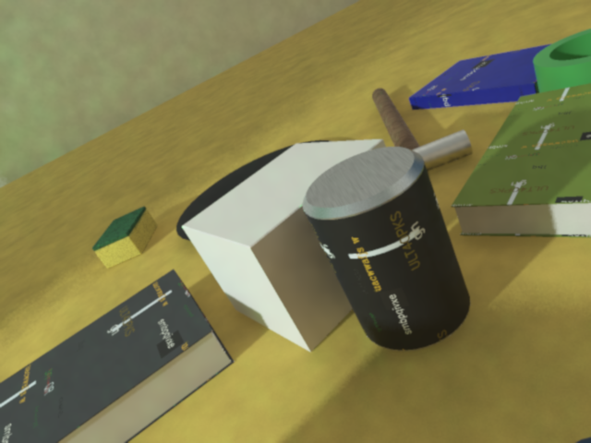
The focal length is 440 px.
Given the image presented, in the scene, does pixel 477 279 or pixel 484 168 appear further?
pixel 484 168

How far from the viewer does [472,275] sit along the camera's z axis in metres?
0.31

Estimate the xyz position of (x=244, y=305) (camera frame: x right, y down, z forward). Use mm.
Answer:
(-43, 71, 369)

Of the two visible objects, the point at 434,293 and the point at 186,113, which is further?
the point at 186,113

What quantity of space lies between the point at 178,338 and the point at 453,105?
0.46 meters

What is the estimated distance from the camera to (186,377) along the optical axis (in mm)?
326

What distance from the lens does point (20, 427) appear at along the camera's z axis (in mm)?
325

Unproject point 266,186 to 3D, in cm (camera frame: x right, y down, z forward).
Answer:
(-2.3, -2.8, 35.1)

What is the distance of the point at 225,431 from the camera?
28.5cm

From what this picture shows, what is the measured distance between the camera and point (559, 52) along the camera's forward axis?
475mm

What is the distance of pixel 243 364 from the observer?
333 mm

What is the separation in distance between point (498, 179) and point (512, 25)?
0.61 metres

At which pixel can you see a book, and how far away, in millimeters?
[482,81], 566 millimeters

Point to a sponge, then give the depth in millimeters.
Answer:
[126, 237], 617 millimeters

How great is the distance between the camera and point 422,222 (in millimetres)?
236

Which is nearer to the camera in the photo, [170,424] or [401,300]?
[401,300]

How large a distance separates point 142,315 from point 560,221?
0.34m

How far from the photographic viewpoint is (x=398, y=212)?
8.94 inches

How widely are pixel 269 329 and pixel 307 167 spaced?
0.439 feet

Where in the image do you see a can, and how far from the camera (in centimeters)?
(390, 247), 23.4 centimeters
